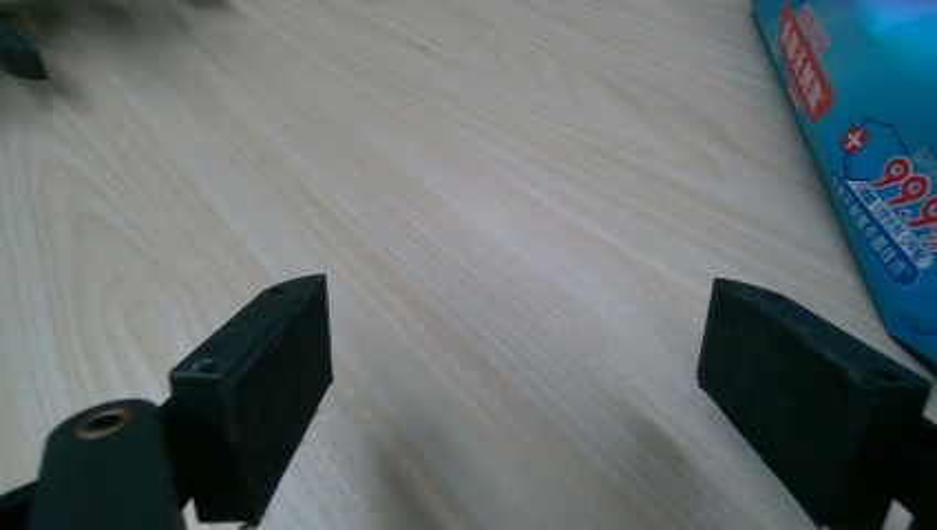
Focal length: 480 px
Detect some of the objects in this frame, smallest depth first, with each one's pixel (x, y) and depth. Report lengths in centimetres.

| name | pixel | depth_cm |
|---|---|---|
| black plastic part | [107, 467] | 5.9 |
| black plastic part | [239, 407] | 7.2 |
| black plastic part | [829, 414] | 7.6 |
| blue plastic package | [858, 76] | 13.4 |

